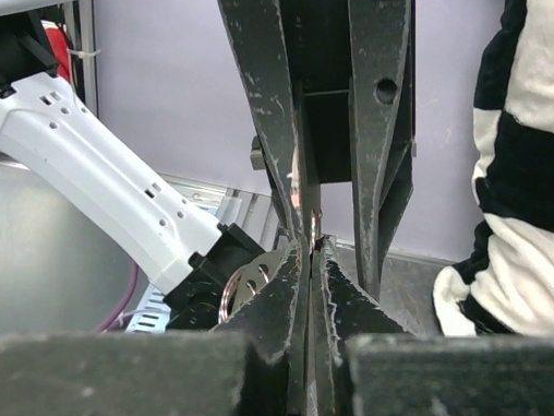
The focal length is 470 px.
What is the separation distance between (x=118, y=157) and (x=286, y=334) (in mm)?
343

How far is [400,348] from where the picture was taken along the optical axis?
1.28 inches

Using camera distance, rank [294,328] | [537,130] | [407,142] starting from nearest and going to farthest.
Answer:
[294,328], [407,142], [537,130]

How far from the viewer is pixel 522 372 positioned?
0.031 metres

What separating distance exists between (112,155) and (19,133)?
66mm

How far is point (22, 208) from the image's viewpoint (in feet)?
2.056

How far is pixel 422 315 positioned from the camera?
577 millimetres

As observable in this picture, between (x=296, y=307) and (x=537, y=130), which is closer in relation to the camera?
(x=296, y=307)

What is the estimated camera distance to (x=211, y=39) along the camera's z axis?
61.3cm

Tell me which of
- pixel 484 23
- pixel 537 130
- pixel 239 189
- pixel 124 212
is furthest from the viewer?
pixel 239 189

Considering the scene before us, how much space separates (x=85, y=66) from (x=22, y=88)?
0.304m

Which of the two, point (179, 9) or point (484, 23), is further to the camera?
point (179, 9)

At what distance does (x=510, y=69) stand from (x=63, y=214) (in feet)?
1.861

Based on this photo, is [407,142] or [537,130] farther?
[537,130]

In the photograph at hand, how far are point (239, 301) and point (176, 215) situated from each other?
8.8cm

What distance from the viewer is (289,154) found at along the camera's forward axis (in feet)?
0.558

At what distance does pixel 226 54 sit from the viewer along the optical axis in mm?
621

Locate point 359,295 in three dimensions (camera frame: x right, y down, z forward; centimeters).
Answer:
(1.7, 1.8, 9.6)

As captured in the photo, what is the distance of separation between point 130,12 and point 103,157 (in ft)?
1.018

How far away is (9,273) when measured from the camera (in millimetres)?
537

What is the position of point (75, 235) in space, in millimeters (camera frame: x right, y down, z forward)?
(-245, 33, 600)

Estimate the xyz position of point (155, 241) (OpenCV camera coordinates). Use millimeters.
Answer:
(-94, 26, 380)

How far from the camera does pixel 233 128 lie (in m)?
0.683
